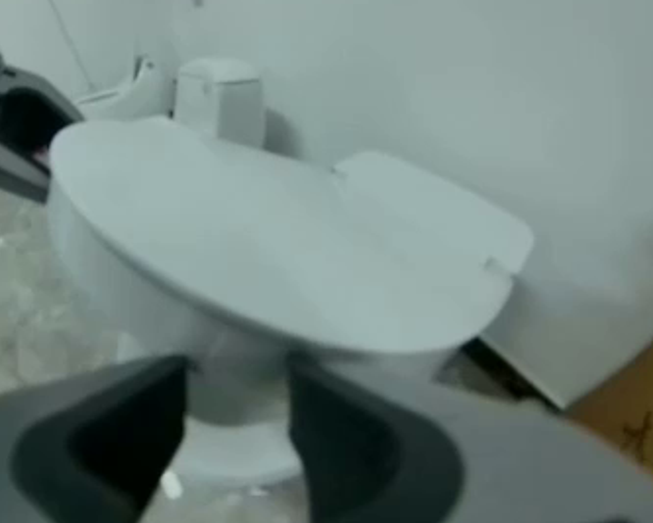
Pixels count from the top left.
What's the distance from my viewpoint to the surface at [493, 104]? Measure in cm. 55.7 cm.
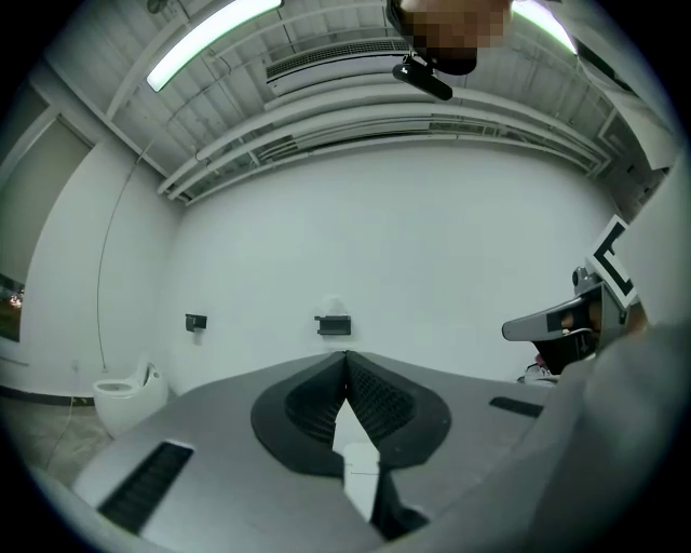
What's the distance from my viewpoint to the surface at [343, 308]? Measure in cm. 86.3 cm.
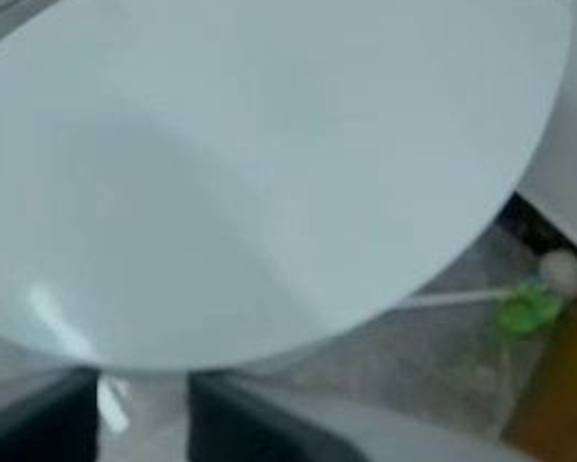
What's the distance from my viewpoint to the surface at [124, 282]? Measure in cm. 10.7 cm.
